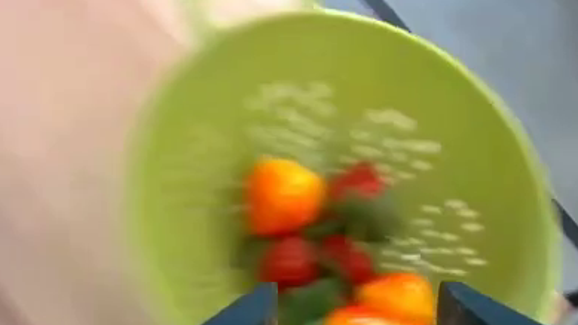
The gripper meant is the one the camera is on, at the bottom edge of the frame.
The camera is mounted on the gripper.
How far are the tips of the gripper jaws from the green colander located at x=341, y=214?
9.5 cm
